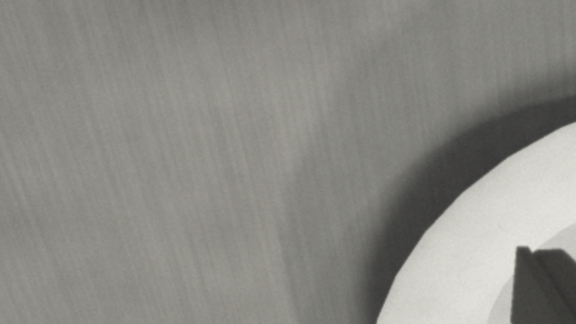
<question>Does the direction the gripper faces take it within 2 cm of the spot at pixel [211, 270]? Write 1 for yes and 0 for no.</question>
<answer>0</answer>
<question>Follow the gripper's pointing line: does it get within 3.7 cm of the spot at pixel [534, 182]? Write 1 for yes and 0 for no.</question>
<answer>0</answer>
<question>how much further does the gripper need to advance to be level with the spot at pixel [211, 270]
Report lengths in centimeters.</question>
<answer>9.2 cm</answer>
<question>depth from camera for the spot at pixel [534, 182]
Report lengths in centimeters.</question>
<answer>20.6 cm</answer>
